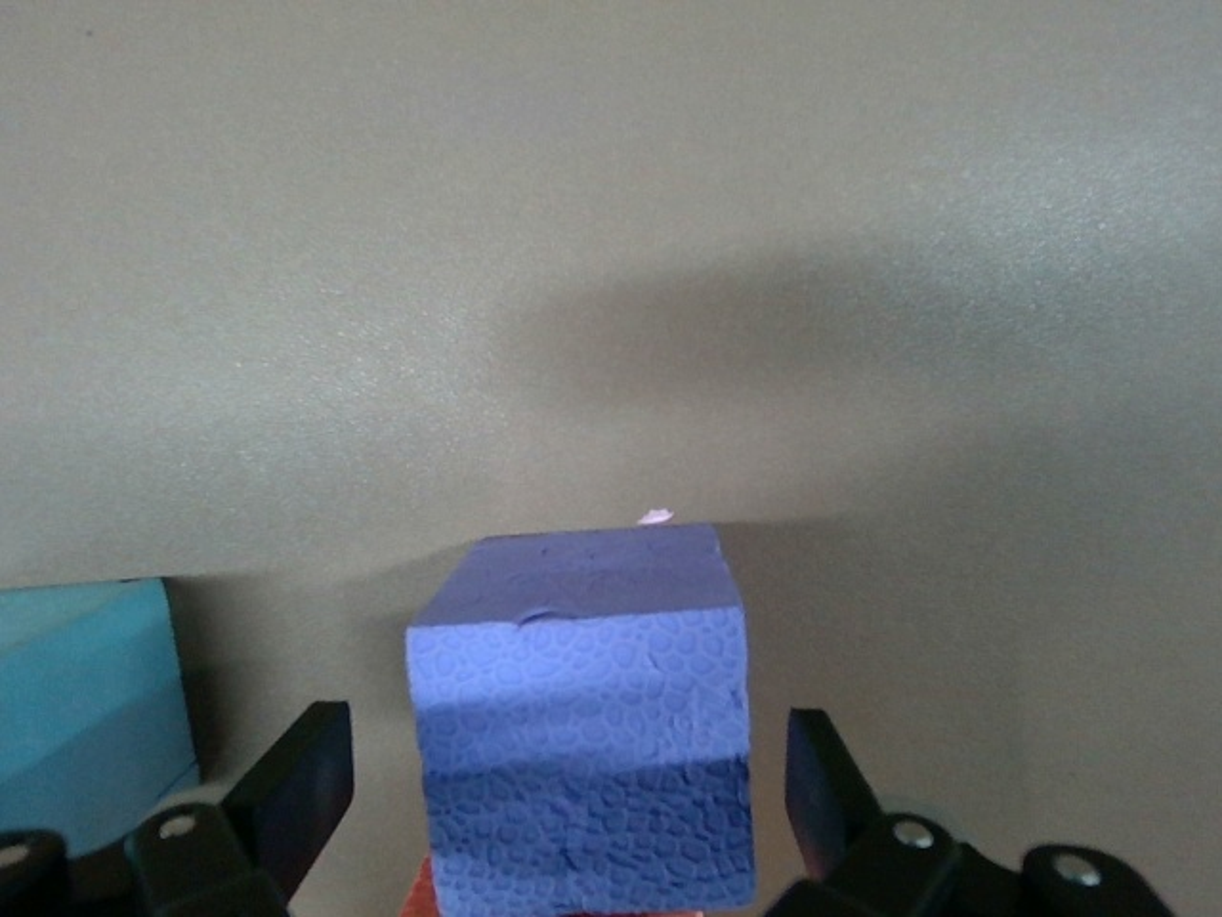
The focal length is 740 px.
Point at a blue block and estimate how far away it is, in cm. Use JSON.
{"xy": [579, 658], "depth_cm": 12.7}
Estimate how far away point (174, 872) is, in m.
0.09
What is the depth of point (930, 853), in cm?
10.0
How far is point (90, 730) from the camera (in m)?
0.16
